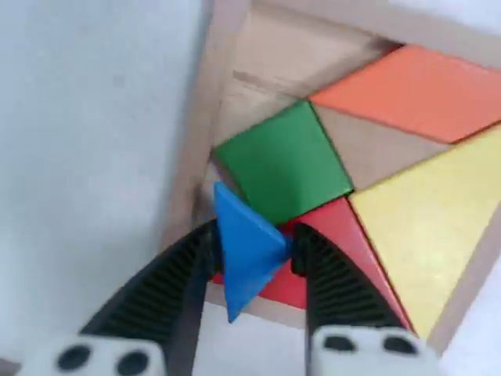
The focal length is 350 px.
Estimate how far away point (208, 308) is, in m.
0.149
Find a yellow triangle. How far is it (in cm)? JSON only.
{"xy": [430, 227], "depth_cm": 12.1}
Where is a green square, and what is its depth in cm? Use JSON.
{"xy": [286, 160], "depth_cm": 11.8}
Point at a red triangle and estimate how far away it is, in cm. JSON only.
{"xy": [333, 227], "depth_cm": 12.4}
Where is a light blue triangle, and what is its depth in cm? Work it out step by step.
Position in the image: (244, 251)
Edges: (222, 252), (289, 244)
Size in the image = sqrt((289 - 222)^2 + (252 - 244)^2) = 67 px
Real size: about 2.3 cm
Depth = focal length * real size / size in the image = 350 * 2.3 / 67 = 12.0 cm
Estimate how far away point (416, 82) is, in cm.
10.8
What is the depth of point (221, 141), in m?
0.125
